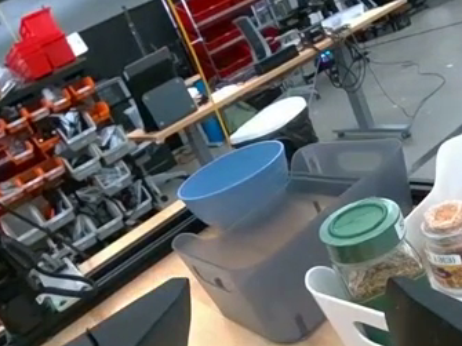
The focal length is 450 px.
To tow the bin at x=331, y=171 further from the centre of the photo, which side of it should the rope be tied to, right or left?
Right.

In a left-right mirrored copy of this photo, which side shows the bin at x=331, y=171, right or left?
Left.

